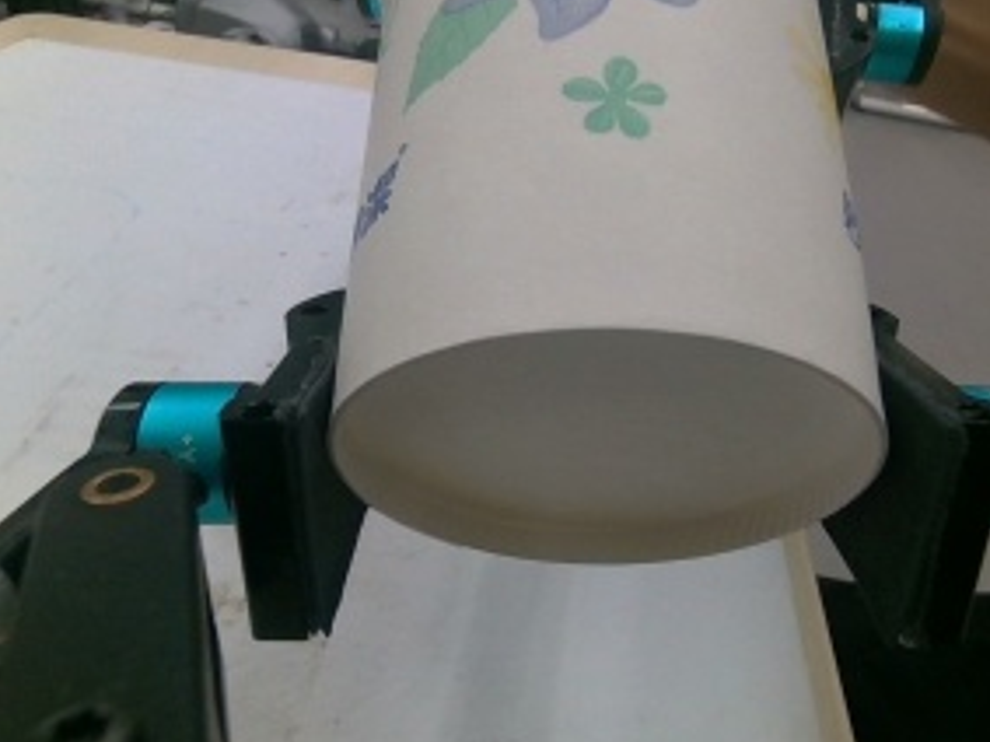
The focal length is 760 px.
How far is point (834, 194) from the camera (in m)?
0.081
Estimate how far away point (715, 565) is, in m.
0.251
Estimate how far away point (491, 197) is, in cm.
7.2
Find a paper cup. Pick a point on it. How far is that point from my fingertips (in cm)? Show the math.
Where the fingertips would meet: pixel (579, 386), depth ≈ 11.4 cm
Paper cup: pixel (610, 404), depth ≈ 7.3 cm
Ahead = object depth - fingertip depth = 7.3 - 11.4 = -4.1 cm
Right of the fingertips ≈ 0.0 cm
Down from the fingertips ≈ -0.1 cm
Straight-line distance = sqrt(ahead^2 + right^2 + down^2) = sqrt((-4.1)^2 + 0.0^2 + (-0.1)^2) = 4.1 cm
